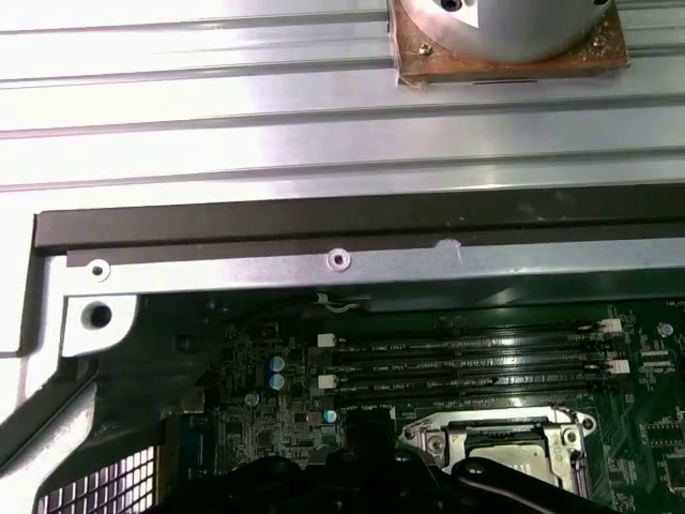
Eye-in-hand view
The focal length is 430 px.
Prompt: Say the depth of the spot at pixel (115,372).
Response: 10.4 cm

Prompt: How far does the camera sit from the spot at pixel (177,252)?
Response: 8.8 cm

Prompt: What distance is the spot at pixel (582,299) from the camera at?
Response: 23.2 cm

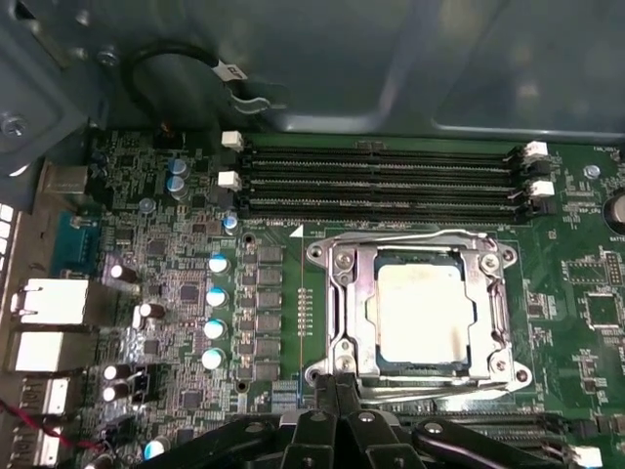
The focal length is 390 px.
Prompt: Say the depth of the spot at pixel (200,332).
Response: 17.4 cm

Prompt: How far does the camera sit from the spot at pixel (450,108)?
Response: 18.3 cm

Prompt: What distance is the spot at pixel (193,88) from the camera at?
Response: 16.9 cm

